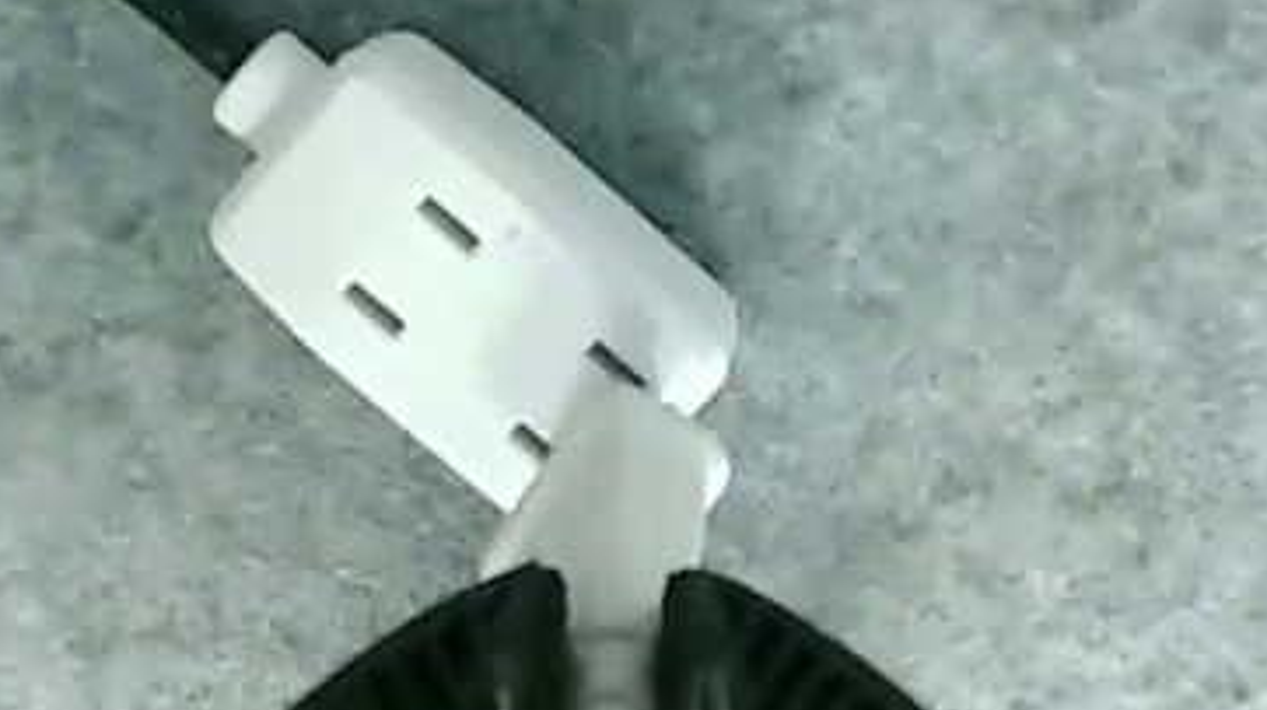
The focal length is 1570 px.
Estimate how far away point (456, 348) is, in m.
0.157
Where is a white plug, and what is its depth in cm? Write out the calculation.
Position in the image: (421, 232)
Endpoints: (239, 75), (589, 382)
Size in the image = sqrt((589 - 239)^2 + (382 - 75)^2) = 466 px
Real size ≈ 4.8 cm
Depth = focal length * real size / size in the image = 1570 * 4.8 / 466 = 16.2 cm
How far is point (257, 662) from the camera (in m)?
0.193
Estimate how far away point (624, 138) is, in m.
0.169
